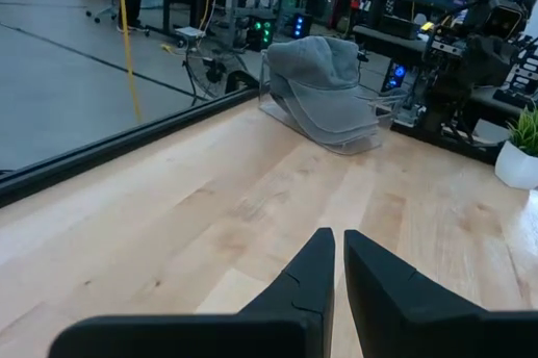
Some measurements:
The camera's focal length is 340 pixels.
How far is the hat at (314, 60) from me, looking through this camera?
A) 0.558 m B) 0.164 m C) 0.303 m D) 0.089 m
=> A) 0.558 m
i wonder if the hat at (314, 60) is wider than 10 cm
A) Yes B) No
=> A) Yes
